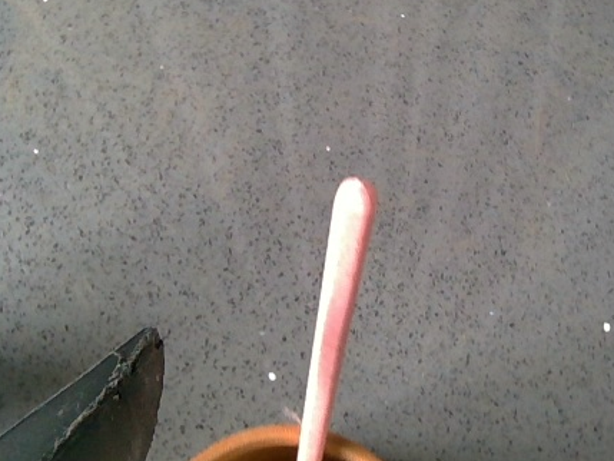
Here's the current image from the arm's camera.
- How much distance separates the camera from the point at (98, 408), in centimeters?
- around 8.0 centimeters
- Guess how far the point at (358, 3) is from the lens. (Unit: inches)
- around 15.3 inches
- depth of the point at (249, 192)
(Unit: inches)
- around 13.2 inches
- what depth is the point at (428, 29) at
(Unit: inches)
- around 14.8 inches
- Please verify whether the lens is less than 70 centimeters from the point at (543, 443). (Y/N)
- Y
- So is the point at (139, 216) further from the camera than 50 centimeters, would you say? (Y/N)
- N
